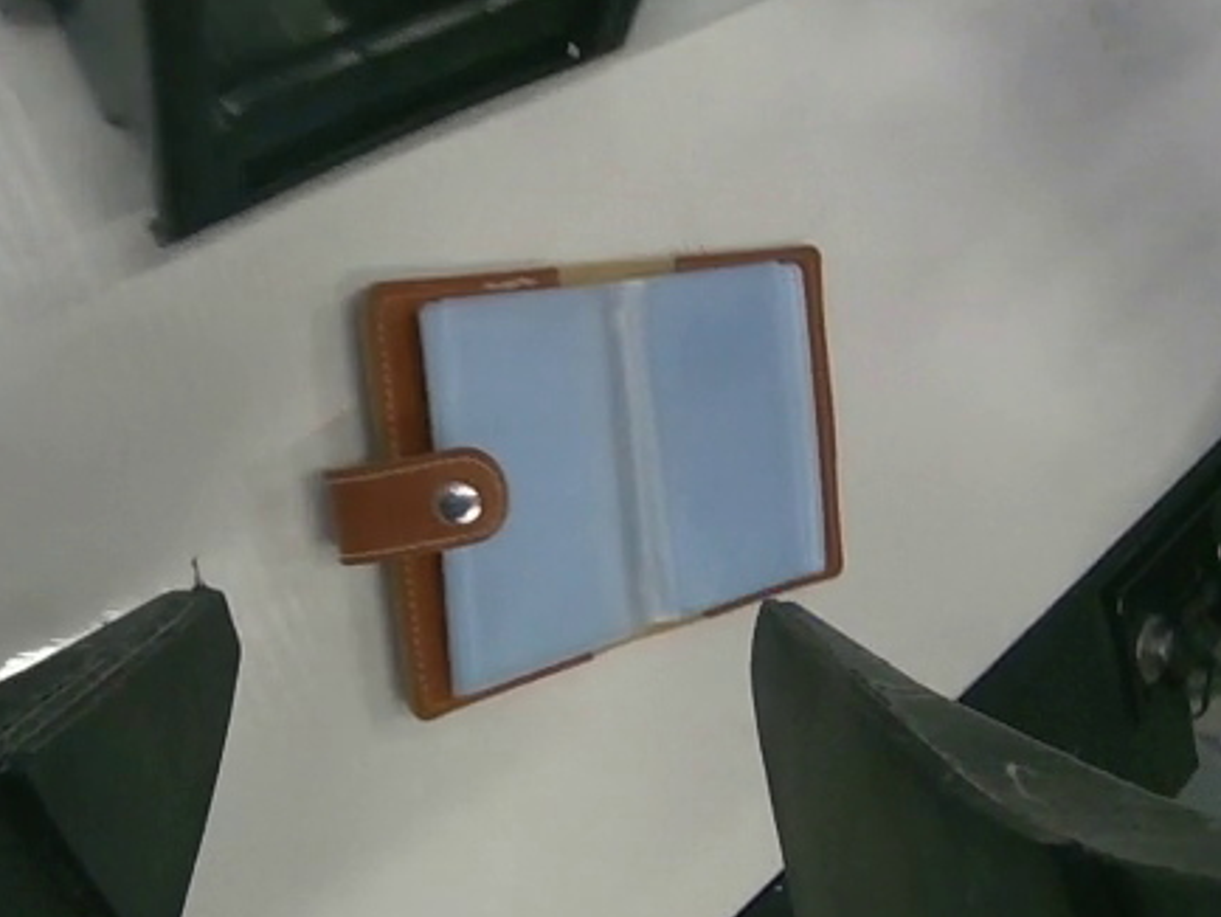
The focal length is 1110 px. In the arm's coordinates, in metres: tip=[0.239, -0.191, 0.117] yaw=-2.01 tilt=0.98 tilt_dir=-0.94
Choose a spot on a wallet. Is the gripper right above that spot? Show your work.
Wallet: pixel (603, 468)
Going straight down, the gripper lands at: (219, 534)
Gap right in the picture ≈ 0.098 m
Gap up in the picture ≈ 0.012 m
Picture right, in the arm's axes = (cos(yaw), sin(yaw)) = (cos(-2.01), sin(-2.01)) = (-0.425, -0.905)
Picture up, in the arm's axes = (-sin(yaw), cos(yaw)) = (0.905, -0.425)
Move = gap right * picture right + gap up * picture up = 0.098 * (-0.425, -0.905) + 0.012 * (0.905, -0.425) = (-0.031, -0.094) m
New position = tip + move = (0.239, -0.191) + (-0.031, -0.094) = (0.208, -0.285) m
Distance to move = sqrt((-0.031)^2 + (-0.094)^2) = 0.099 m
Lined up (within 0.02 m)? 0.099 >= 0.02, so no
